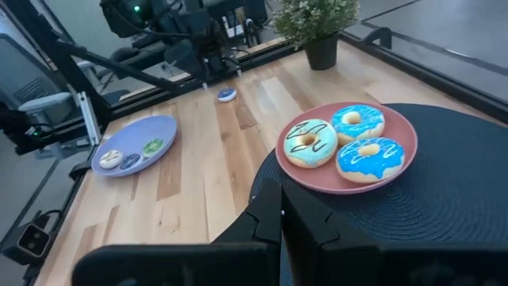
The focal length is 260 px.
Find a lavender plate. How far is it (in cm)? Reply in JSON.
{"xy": [154, 127], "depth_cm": 61.2}
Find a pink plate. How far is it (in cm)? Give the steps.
Position in the image: (321, 179)
Edge pixels: (275, 148), (417, 148)
Span in pixels = 417 - 275 = 142 px
Actual span: about 18.8 cm
Distance = focal length * actual span / span in pixels = 260 * 18.8 / 142 = 34.4 cm
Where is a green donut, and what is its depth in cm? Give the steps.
Position in the image: (152, 147)
Edge pixels: (144, 153), (162, 140)
Span in pixels = sqrt((162 - 144)^2 + (153 - 140)^2) = 22 px
Actual span: about 4.7 cm
Distance = focal length * actual span / span in pixels = 260 * 4.7 / 22 = 55.5 cm
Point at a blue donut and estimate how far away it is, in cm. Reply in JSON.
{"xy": [359, 119], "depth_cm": 40.0}
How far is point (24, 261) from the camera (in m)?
0.382
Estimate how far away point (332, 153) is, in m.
0.371
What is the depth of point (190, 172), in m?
0.464
